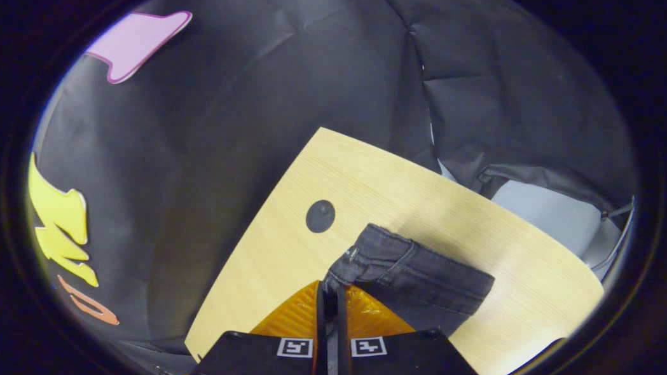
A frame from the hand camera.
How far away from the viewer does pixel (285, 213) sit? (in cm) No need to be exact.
38 cm
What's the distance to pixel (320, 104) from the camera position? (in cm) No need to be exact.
40 cm
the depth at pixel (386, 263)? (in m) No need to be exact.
0.15 m
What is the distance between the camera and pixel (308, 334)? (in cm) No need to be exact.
7 cm
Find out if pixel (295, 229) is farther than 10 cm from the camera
yes
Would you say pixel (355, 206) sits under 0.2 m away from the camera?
no
